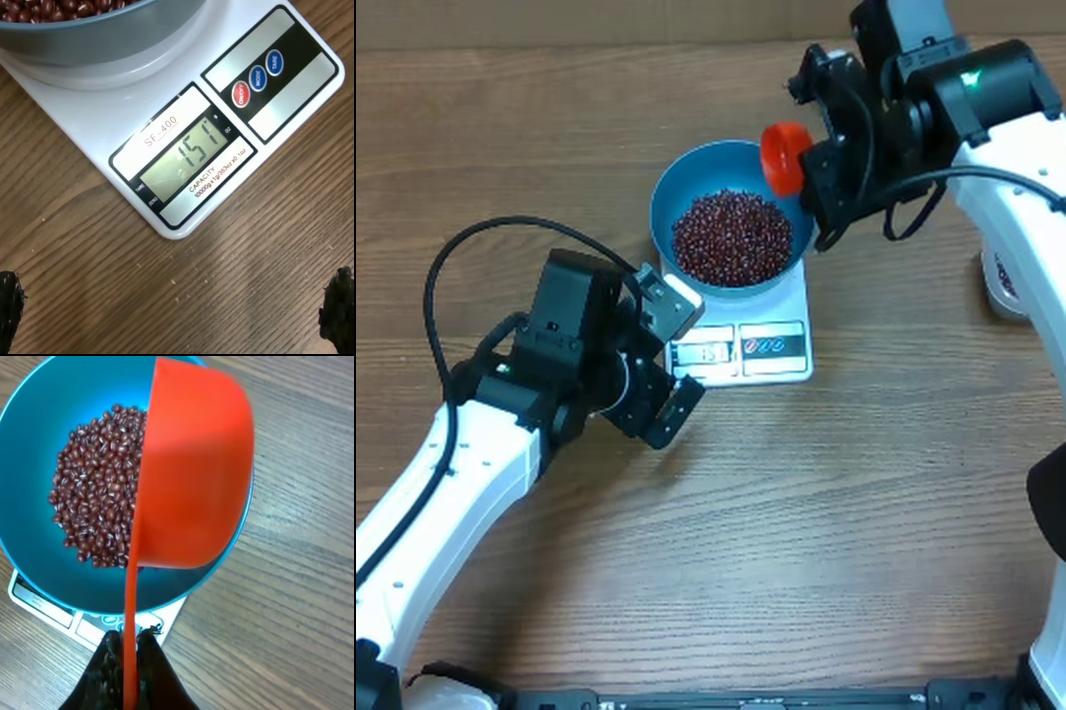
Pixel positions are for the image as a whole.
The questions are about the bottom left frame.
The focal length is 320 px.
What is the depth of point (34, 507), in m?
0.24
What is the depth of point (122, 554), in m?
0.24
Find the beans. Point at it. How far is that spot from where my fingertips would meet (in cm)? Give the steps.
Where the fingertips would meet: pixel (136, 648), depth ≈ 9.5 cm
Beans: pixel (95, 485), depth ≈ 23.3 cm
Ahead = object depth - fingertip depth = 23.3 - 9.5 = 13.8 cm
Right of the fingertips ≈ -3.0 cm
Down from the fingertips ≈ -6.9 cm
Total distance = √(ahead² + right² + down²) = √(13.8² + (-3.0)² + (-6.9)²) = 15.7 cm
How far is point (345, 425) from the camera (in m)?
0.25
